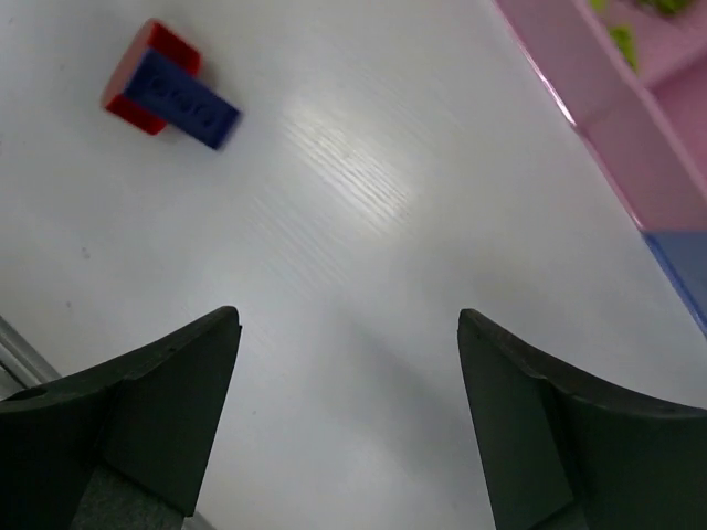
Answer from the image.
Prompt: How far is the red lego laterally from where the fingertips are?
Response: left 4.6 in

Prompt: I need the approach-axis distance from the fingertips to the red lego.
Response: approx. 6.9 in

